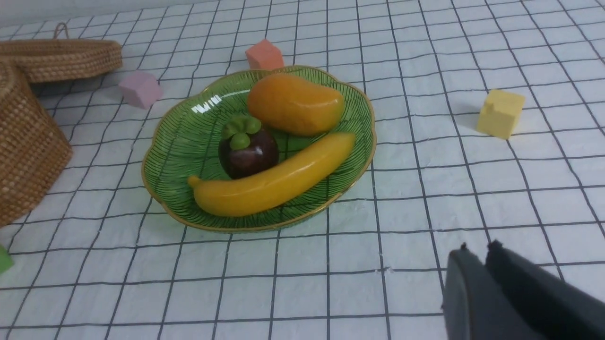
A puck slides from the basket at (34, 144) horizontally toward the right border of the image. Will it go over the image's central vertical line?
yes
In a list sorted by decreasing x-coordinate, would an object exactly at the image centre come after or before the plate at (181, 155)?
before
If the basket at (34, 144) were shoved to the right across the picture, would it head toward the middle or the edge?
the middle
